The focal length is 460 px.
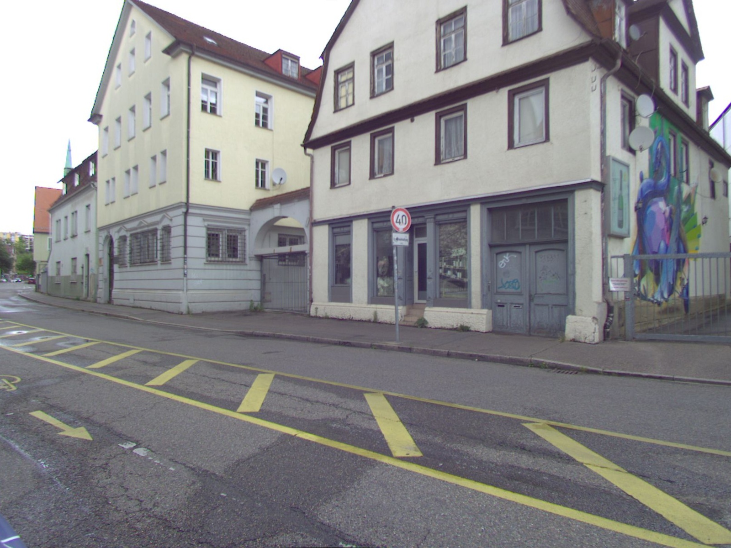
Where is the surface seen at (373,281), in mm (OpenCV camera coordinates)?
(258, 261, 15577)

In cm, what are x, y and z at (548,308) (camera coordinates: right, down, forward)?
(456, 84, 1173)

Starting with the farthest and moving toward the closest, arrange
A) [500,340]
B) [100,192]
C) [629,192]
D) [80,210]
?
[80,210] → [100,192] → [629,192] → [500,340]

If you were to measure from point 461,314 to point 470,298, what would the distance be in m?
0.50

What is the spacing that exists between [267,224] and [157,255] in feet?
17.3

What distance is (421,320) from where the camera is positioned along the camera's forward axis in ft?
44.8

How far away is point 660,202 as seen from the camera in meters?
14.4

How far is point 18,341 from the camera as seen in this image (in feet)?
35.0

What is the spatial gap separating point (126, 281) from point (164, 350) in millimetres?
15876

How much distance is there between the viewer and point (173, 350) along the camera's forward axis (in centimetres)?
947

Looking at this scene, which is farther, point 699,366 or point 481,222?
point 481,222

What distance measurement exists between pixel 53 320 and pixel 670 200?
22.2m

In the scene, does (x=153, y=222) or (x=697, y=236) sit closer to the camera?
(x=697, y=236)

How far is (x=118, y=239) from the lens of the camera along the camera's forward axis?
2380 cm

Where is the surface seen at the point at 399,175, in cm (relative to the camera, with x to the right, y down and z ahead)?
(106, -309, 1470)

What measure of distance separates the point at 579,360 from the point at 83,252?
99.0 feet

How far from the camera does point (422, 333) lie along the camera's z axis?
41.7 feet

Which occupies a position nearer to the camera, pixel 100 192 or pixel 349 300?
pixel 349 300

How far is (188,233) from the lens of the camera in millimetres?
18737

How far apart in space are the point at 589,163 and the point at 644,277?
4.38 meters

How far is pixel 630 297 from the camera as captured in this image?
11.1m

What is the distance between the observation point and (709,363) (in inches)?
334

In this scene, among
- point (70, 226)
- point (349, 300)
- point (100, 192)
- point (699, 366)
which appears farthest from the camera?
point (70, 226)
